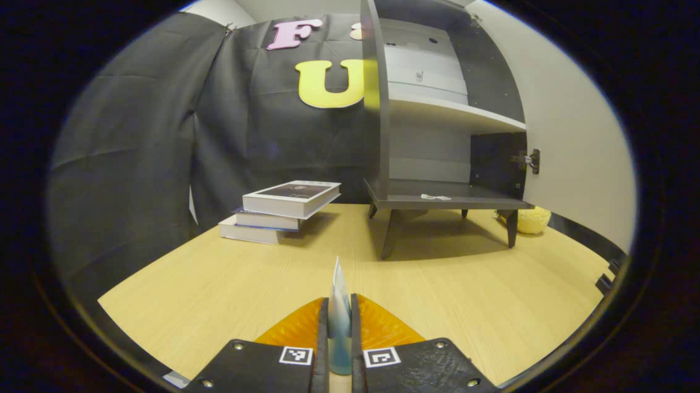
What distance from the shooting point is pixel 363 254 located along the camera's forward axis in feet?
1.390

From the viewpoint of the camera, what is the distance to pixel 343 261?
0.393m

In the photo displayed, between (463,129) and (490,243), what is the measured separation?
15.76 inches

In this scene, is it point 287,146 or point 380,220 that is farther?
point 287,146

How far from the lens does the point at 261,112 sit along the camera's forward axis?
0.752 m

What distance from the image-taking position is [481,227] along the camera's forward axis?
559 mm

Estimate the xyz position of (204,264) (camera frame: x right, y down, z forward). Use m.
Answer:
(-0.317, 0.164, 0.320)

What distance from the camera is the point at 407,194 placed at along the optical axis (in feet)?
1.267

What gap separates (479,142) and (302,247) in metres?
0.662

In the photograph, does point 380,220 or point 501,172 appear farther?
point 380,220

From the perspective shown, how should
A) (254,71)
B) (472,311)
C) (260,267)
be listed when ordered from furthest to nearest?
1. (254,71)
2. (260,267)
3. (472,311)

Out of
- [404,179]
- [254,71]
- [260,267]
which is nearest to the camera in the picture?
[260,267]

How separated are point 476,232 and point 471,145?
1.130 ft

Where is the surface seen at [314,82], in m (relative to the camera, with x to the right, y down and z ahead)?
(-0.151, -0.590, 0.744)

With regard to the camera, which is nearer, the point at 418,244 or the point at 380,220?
the point at 418,244

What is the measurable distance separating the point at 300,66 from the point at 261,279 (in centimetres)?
98.1

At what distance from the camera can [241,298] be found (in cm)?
24.6

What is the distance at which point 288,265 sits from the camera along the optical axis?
363 mm

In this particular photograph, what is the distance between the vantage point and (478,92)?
495 millimetres

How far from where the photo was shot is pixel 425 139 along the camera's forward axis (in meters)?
0.590

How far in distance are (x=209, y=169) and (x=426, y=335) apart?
1026 mm

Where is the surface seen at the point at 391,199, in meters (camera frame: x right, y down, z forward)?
(0.073, 0.006, 0.347)

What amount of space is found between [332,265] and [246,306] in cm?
19.5
